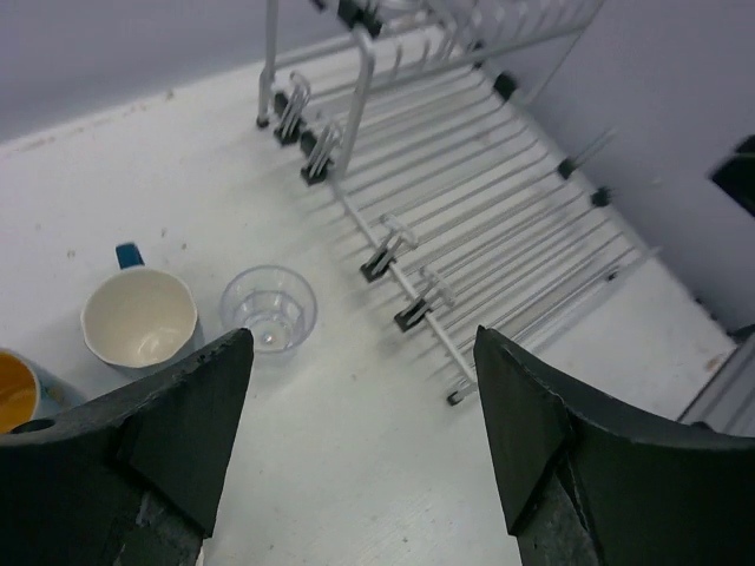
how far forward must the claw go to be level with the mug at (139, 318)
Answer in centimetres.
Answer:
14.0
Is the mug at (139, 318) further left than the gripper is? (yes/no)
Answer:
yes
